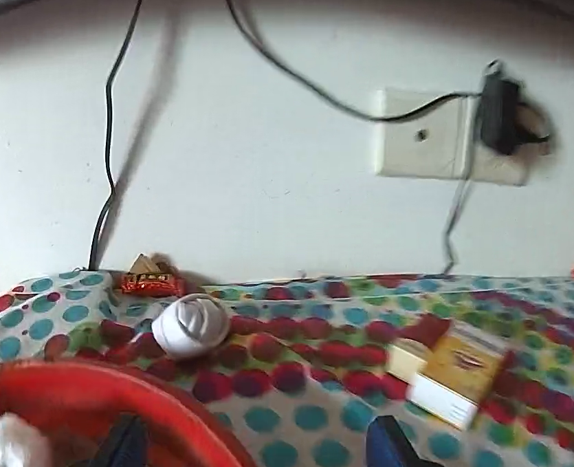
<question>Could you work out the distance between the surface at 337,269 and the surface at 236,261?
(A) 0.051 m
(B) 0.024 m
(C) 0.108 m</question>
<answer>C</answer>
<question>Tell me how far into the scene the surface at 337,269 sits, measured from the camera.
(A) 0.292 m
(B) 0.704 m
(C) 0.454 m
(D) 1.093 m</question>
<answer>C</answer>
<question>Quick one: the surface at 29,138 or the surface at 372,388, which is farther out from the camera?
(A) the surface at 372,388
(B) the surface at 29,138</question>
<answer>B</answer>
